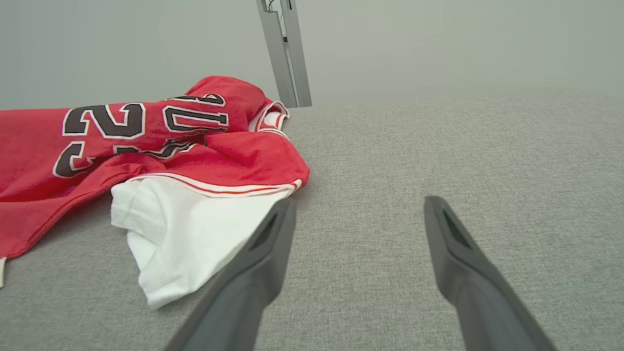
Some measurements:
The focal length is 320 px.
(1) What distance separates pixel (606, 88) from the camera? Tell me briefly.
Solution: Maybe 0.671 m.
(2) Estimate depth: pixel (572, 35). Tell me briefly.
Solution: Maybe 0.628 m.
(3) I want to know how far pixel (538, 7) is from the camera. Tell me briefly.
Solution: Maybe 0.613 m.
